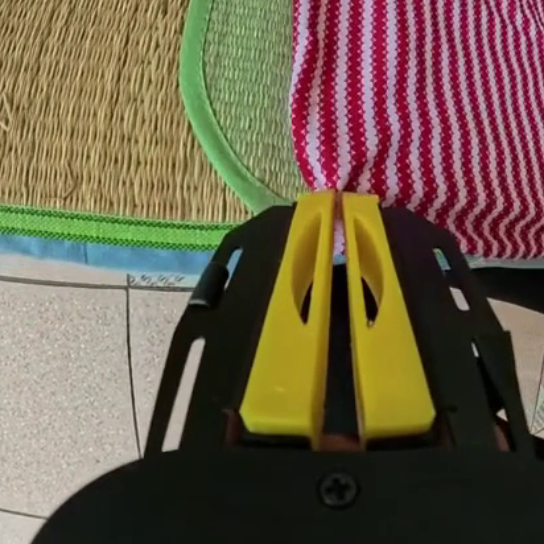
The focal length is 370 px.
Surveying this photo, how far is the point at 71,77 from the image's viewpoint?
0.808 ft

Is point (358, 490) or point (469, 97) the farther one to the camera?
point (469, 97)

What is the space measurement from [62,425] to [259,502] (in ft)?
3.907

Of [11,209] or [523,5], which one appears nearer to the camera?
[11,209]

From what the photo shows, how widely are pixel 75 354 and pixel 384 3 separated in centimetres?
106.1

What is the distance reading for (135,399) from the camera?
102.1cm

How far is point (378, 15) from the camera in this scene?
11.18 inches

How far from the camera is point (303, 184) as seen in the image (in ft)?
0.958

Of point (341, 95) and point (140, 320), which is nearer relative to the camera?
point (341, 95)

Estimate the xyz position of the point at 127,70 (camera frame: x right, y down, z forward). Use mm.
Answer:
(-120, -152, 256)

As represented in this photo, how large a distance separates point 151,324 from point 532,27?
3.480 ft

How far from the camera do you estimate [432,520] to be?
47mm

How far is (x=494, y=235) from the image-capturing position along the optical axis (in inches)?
13.39

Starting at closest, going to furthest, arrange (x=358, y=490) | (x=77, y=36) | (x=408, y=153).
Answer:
1. (x=358, y=490)
2. (x=77, y=36)
3. (x=408, y=153)

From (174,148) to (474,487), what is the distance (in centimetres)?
27.9

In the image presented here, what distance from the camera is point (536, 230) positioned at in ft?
1.142

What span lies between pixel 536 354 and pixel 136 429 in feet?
5.105

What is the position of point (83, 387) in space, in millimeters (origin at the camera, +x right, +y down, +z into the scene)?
(-535, 336, 979)

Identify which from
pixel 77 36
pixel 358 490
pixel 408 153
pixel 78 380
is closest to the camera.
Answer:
pixel 358 490

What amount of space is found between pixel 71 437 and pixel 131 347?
1.166 feet

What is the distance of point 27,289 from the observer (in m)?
0.910

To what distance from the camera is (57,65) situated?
242 millimetres

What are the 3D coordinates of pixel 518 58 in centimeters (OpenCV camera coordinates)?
(29.5, -25.3, 33.1)
